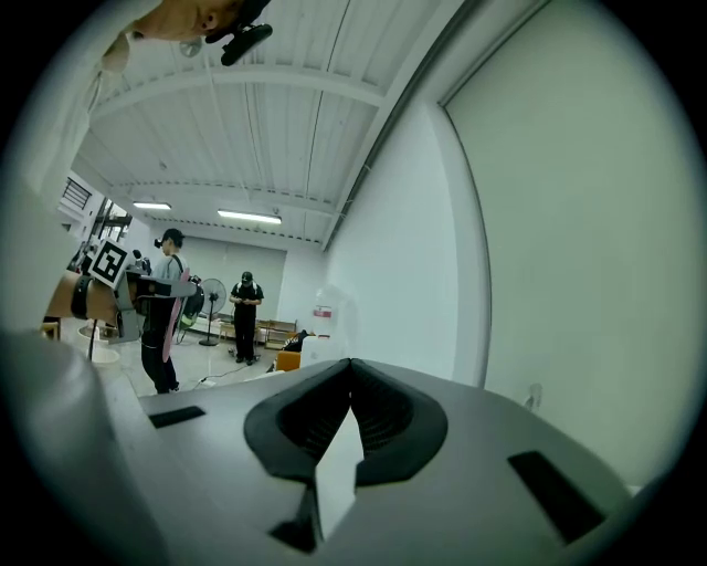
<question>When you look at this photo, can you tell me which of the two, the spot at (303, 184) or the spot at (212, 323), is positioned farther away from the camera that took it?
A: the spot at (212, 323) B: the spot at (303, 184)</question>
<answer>A</answer>
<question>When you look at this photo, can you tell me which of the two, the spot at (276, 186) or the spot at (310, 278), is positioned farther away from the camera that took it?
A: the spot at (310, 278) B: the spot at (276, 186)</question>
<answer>A</answer>
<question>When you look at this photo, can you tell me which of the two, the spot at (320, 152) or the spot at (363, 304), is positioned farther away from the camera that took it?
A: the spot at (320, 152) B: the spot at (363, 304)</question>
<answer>A</answer>
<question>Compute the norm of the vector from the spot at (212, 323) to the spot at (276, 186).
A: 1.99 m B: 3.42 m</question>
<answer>B</answer>
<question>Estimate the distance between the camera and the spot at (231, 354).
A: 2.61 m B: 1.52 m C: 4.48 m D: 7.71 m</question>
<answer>A</answer>
